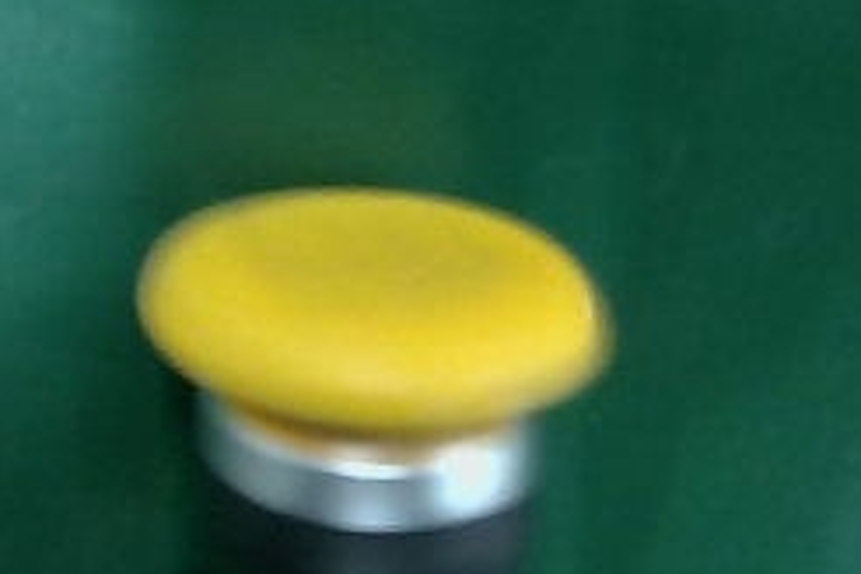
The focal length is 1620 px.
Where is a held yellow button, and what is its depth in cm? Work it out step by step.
Position in the image: (372, 316)
Endpoints: (141, 316), (607, 316)
Size in the image = 607 - 141 = 466 px
True size ≈ 4.0 cm
Distance from the camera = focal length × true size / size in the image = 1620 × 4.0 / 466 = 13.9 cm
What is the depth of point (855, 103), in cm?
16.1
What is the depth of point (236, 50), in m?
0.149
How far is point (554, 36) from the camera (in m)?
0.154
